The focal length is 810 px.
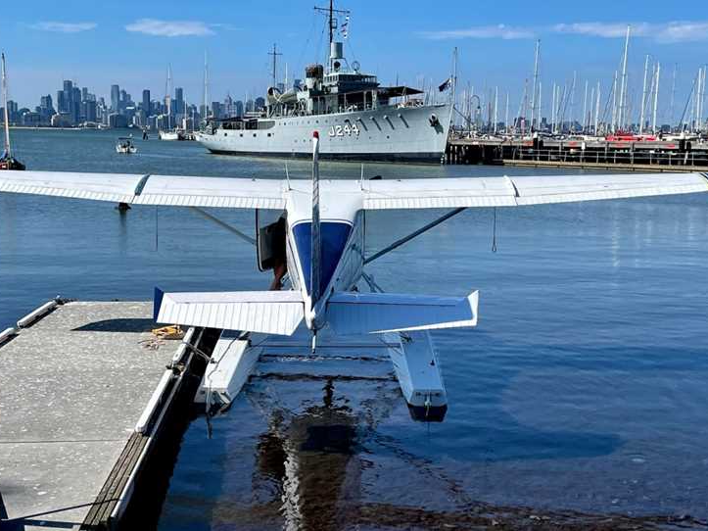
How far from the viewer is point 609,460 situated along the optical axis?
9.88 metres

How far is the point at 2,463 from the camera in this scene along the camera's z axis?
7596mm

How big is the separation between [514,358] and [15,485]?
9.12 metres

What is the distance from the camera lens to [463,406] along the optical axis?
38.2 ft

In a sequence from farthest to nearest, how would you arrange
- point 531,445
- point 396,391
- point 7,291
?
point 7,291 > point 396,391 > point 531,445

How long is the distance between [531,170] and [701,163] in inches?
613

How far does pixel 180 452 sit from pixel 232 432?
84 centimetres

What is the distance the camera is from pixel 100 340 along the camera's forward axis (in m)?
12.4

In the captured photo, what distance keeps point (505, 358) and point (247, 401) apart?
486 cm

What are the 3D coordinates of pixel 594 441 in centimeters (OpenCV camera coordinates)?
(309, 225, 1049)

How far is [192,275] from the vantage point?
2102 cm

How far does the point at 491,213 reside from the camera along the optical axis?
41789mm

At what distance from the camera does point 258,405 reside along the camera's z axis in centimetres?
1150

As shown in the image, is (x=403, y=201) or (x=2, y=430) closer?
(x=2, y=430)

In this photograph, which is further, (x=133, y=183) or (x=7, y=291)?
(x=7, y=291)

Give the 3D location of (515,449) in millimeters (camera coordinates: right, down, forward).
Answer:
(2013, 2290, 10181)

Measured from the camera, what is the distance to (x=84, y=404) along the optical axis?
31.0ft

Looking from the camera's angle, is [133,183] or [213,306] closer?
[213,306]

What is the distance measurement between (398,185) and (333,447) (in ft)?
17.6

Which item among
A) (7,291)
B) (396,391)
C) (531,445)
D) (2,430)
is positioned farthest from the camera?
(7,291)

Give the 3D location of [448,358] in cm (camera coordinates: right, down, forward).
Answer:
(163, 159, 1401)

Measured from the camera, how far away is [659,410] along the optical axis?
11.7 metres

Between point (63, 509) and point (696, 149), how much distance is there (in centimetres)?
7939
